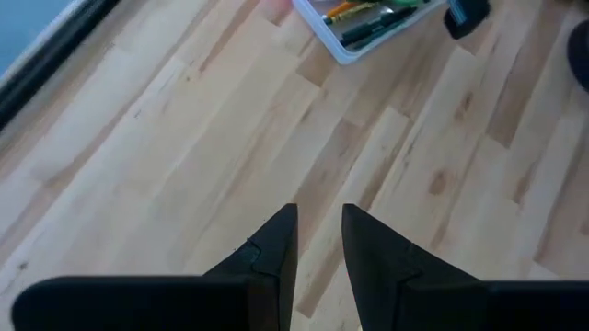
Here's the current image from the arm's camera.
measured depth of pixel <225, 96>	0.371 meters
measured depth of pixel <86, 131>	0.341 meters
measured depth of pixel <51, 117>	0.338 meters
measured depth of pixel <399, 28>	0.414 meters
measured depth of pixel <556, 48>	0.459 meters
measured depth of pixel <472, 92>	0.422 meters
